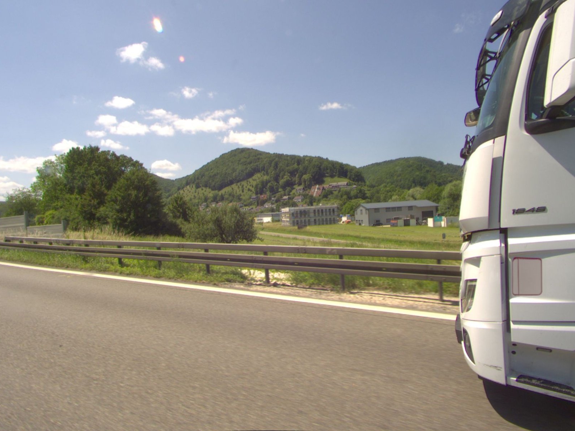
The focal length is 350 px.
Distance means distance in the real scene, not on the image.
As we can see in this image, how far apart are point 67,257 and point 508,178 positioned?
1367cm

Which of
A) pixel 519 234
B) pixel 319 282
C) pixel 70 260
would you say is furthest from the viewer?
pixel 70 260

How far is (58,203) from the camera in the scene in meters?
64.4

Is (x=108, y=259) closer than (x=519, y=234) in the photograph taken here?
No

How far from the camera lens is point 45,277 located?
9755 millimetres

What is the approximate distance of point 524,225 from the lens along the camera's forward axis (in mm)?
2768

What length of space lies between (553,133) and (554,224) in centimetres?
63

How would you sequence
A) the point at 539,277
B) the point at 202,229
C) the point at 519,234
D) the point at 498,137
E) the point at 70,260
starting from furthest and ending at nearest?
the point at 202,229 > the point at 70,260 > the point at 498,137 > the point at 519,234 > the point at 539,277

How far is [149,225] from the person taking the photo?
5237 cm

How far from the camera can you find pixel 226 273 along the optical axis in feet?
31.9

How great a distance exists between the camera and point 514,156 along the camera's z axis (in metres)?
2.81

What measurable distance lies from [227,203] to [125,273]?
4218 centimetres

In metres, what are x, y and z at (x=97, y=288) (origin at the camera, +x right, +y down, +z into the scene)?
(-4.50, 1.66, 8.04)

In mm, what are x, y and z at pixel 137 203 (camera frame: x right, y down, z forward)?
(-22652, -1695, 51819)

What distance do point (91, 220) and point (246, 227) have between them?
25.5m

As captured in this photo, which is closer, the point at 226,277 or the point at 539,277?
the point at 539,277

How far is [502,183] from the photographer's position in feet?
9.37

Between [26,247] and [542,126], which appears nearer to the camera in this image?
[542,126]

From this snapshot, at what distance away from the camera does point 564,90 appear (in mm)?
2609

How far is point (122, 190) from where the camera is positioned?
49689 mm

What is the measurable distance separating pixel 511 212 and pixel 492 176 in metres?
0.36

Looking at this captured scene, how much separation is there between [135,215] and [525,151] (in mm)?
54470

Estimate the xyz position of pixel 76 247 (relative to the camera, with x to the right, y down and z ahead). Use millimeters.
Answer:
(-7822, 1126, 12567)
